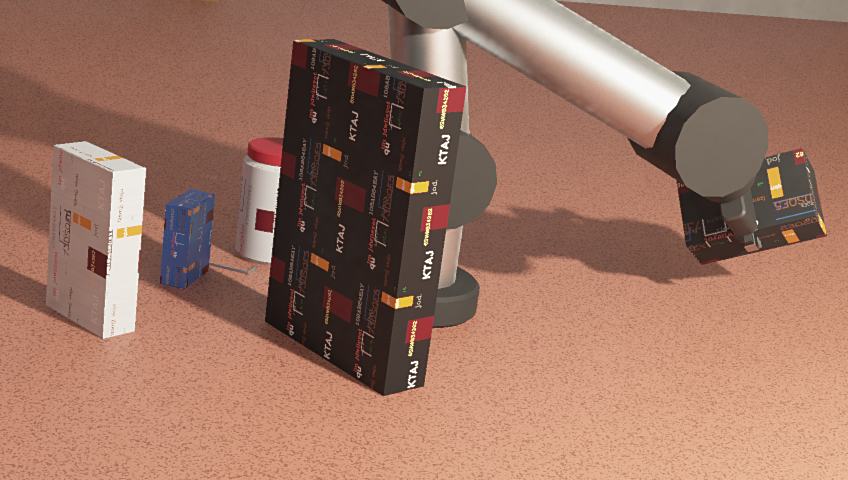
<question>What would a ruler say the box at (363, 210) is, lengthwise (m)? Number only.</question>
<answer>0.30</answer>
